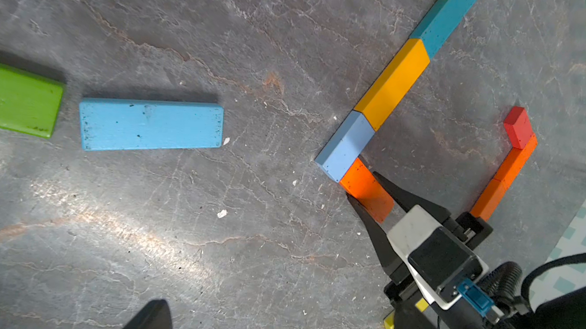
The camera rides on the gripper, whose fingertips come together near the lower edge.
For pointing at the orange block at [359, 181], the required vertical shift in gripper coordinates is down.
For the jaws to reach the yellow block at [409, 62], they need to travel 12.7 cm to the right, 3.0 cm up and 23.0 cm forward.
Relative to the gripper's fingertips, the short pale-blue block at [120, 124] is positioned 9.9 cm to the left, 1.8 cm up and 11.0 cm forward.
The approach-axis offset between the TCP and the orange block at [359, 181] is 19.3 cm.
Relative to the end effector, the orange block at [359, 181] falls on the right.
